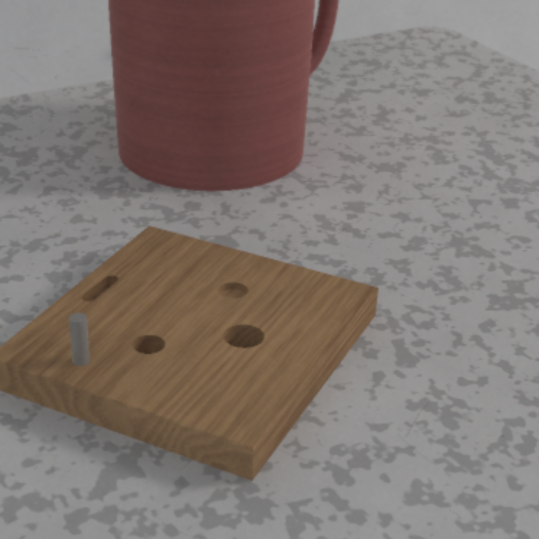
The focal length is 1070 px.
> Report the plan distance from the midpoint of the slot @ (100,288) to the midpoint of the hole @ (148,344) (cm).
4
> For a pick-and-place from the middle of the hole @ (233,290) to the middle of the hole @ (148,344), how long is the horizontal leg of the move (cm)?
5
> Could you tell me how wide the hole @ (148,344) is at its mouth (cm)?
1
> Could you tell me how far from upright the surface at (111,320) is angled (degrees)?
90
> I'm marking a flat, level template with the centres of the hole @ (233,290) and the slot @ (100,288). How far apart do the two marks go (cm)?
5
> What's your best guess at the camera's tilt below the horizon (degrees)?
31
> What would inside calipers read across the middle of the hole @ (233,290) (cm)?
1
